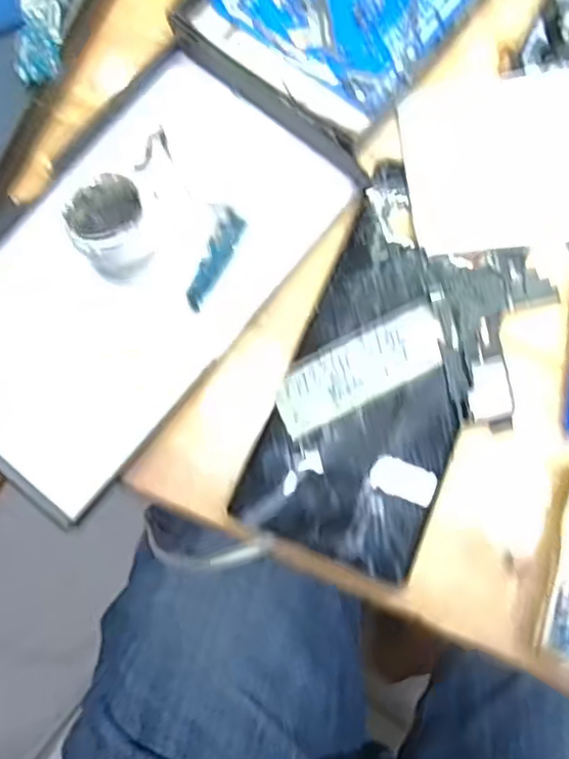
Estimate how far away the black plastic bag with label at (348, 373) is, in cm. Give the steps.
Edges: (442, 266), (315, 552)
Real size ≈ 11.9 cm
Apparent size = √((442 - 315)² + (552 - 266)²) = 313 px
Focal length ≈ 700 px
Distance from the camera = focal length × real size / apparent size = 700 × 11.9 / 313 = 26.6 cm
